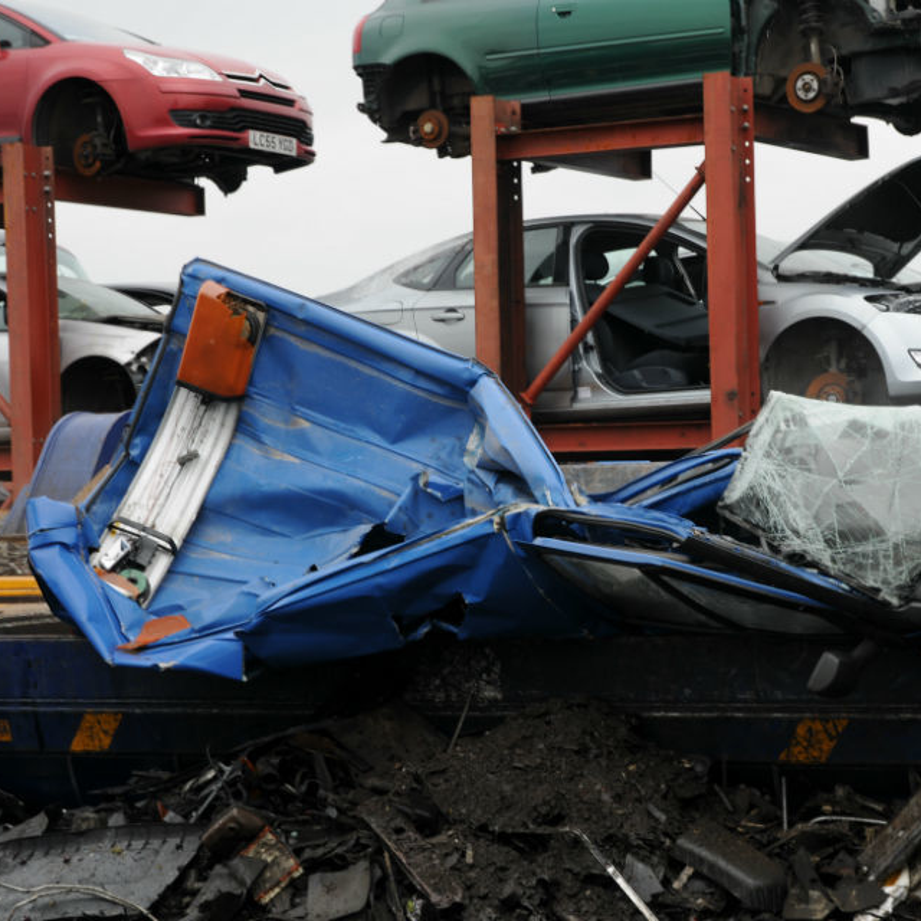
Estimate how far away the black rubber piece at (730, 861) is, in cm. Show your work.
Endpoints: (678, 836), (783, 904)
Real size ~ 32.1 cm
Size in pixels = sqrt((783 - 678)**2 + (904 - 836)**2) = 125 px
Focal length ~ 1440 px
Distance from the camera = focal length * real size / size in pixels = 1440 * 32.1 / 125 = 369.8 cm
